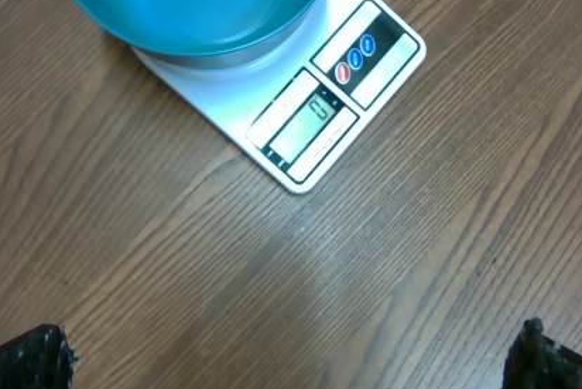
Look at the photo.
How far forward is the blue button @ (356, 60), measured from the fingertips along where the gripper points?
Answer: 27.5 centimetres
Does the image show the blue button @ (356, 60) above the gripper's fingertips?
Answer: Yes
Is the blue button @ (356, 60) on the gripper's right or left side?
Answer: Right
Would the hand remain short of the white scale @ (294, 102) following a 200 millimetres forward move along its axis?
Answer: Yes
